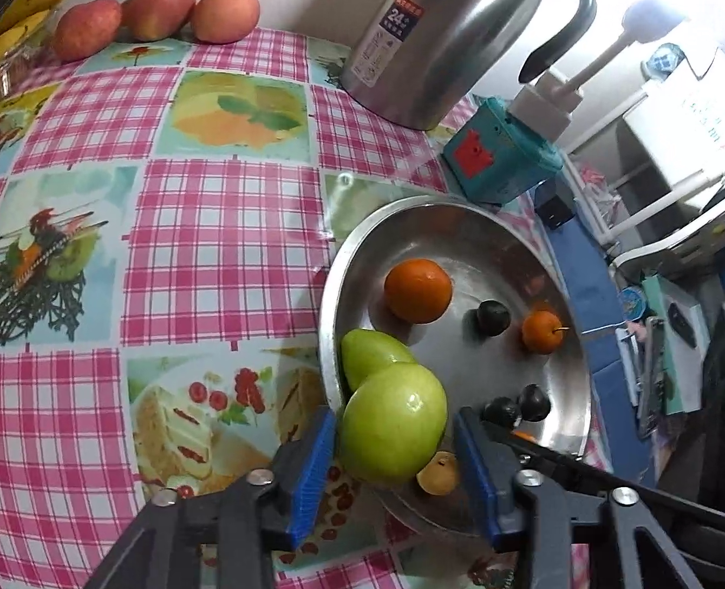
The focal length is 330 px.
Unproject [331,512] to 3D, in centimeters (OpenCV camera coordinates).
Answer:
(-1.8, 11.0, 14.2)

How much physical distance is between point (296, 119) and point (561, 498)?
0.285 metres

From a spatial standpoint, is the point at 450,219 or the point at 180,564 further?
the point at 450,219

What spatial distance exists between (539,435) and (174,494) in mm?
252

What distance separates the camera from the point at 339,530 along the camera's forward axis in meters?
0.140

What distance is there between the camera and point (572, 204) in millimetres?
345

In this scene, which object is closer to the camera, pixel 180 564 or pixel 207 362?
pixel 180 564

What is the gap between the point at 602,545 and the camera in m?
0.045

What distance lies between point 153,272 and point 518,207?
14.19 inches

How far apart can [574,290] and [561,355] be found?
0.127m

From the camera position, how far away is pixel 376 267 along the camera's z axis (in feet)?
0.671

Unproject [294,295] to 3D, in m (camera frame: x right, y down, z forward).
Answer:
(-0.038, 0.000, 0.185)

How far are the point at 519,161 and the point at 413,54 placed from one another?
0.440 feet

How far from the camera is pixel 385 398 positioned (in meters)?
0.112

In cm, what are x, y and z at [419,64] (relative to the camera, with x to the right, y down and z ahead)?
(4.6, -21.0, 24.5)

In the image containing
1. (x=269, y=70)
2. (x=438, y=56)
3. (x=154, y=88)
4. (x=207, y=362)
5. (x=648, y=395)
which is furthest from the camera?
(x=648, y=395)

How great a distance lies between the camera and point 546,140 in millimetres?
227

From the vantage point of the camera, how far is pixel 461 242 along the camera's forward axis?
0.249 metres

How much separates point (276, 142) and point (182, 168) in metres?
0.073

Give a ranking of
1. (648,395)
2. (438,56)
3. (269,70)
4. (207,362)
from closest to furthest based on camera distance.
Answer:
(207,362) → (438,56) → (269,70) → (648,395)

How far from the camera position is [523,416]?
0.690 feet

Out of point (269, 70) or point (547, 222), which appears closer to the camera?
point (269, 70)

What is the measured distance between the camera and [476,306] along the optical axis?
0.804 feet
